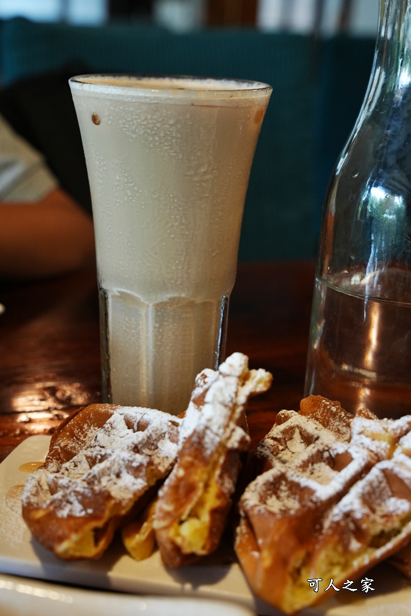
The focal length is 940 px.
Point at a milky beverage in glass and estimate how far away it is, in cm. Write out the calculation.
Location: (166, 224)
Endpoints: (156, 406), (174, 78)
Size in the image = √((174 - 156)² + (406 - 78)²) = 328 px
Physical size ≈ 14.6 cm
Depth = focal length × physical size / size in the image = 940 × 14.6 / 328 = 41.8 cm
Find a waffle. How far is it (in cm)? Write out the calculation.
Location: (206, 462)
Endpoints: (174, 565), (239, 353)
Size in the image = √((239 - 174)² + (565 - 353)²) = 222 px
Physical size ≈ 7.7 cm
Depth = focal length × physical size / size in the image = 940 × 7.7 / 222 = 32.6 cm
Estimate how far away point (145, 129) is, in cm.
38.8
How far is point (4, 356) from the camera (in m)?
0.537
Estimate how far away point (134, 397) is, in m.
0.459
